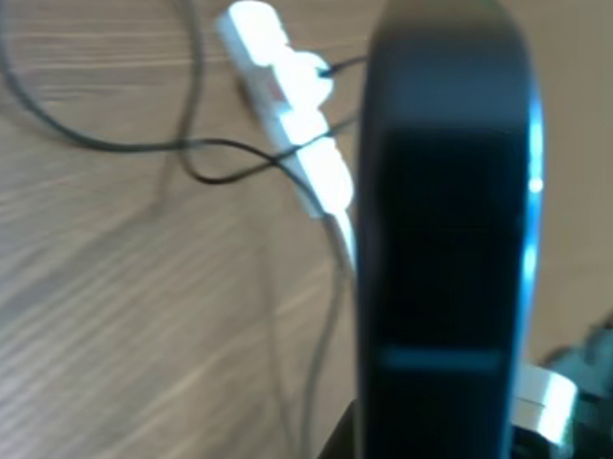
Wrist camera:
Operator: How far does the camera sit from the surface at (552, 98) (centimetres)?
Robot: 82.0cm
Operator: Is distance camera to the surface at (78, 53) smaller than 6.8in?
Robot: no
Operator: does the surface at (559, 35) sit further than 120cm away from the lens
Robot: no
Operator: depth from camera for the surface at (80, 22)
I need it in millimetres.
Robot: 424mm
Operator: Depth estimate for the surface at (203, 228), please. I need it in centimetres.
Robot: 46.7cm
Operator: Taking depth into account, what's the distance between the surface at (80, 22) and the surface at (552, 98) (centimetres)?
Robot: 65.0cm
